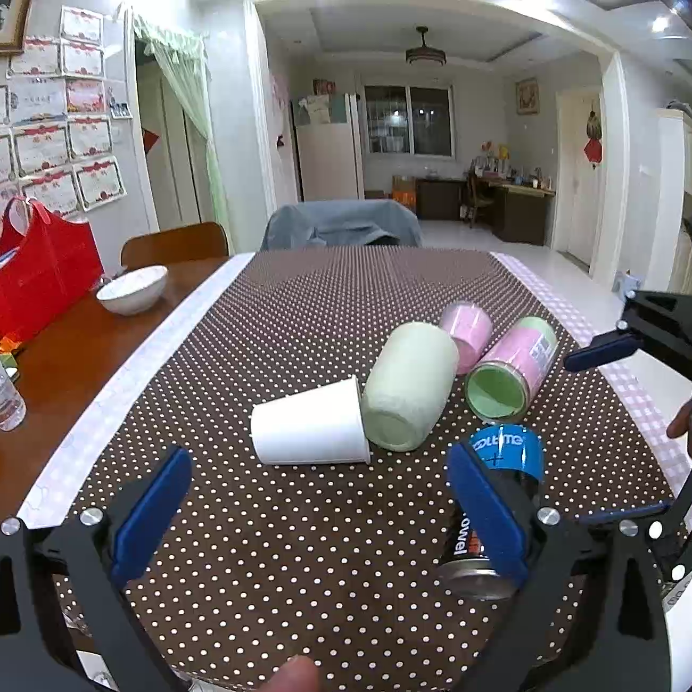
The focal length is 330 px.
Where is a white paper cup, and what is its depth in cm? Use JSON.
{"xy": [310, 423], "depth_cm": 23.7}
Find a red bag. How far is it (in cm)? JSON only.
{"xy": [41, 274], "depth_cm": 60.3}
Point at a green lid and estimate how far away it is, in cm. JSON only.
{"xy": [542, 330], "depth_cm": 29.5}
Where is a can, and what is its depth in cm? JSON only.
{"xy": [521, 455], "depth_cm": 17.8}
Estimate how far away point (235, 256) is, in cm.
81.5
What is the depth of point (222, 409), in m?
0.337
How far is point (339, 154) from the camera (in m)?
3.270
